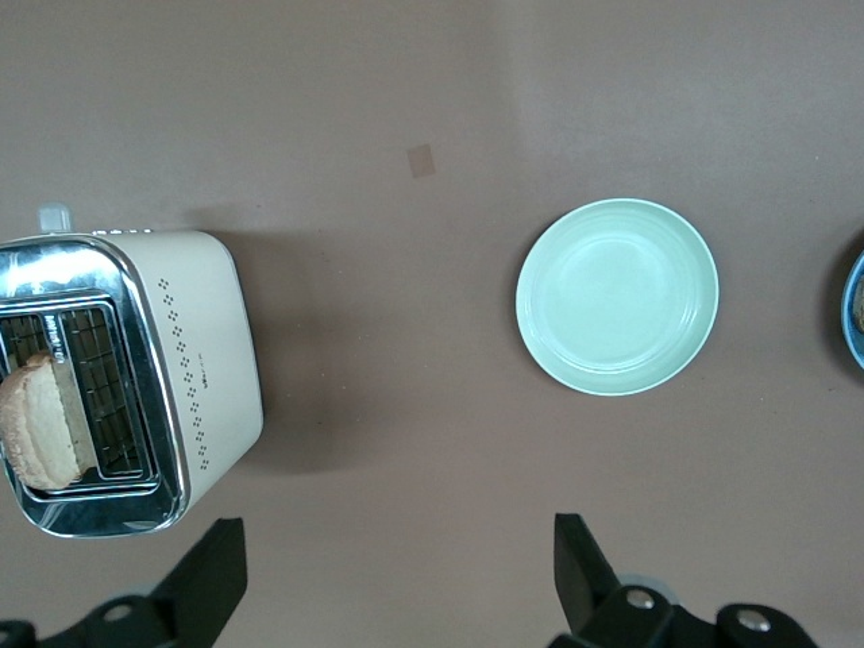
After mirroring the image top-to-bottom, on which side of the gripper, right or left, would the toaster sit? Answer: left
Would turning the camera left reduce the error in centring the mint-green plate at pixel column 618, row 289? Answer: no
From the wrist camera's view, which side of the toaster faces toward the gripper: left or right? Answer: right
